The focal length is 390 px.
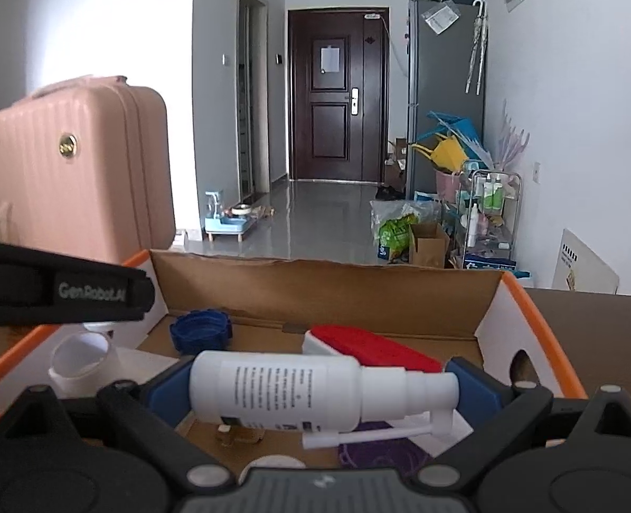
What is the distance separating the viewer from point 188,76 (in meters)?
2.434

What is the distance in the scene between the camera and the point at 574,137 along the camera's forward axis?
1.143 metres

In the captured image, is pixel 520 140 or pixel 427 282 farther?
pixel 520 140

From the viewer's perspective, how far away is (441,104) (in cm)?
264.5

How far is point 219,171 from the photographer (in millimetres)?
3128

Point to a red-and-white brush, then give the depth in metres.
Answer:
(377, 352), 0.243 metres

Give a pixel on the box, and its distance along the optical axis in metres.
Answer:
(324, 294), 0.344 metres

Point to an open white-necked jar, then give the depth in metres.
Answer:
[78, 360], 0.205 metres

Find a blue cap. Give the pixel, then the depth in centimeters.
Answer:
[201,330], 32.5 centimeters

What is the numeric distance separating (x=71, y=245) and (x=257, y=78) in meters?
3.891

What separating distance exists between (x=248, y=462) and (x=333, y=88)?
470.4 cm

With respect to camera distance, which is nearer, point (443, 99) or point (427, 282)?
point (427, 282)

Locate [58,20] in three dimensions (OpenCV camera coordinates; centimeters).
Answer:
(-223.0, -205.5, 238.4)

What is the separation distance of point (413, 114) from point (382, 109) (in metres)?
1.799

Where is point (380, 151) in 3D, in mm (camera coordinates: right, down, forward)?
(774, -1259, 4569)

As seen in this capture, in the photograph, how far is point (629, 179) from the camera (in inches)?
31.17

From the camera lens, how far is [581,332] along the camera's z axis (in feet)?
1.102

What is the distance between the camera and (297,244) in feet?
9.410

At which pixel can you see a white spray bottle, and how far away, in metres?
(271, 394), 0.116 metres

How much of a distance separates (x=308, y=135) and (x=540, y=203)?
3.583 metres

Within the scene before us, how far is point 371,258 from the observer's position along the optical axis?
8.578 feet

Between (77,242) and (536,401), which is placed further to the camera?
(77,242)
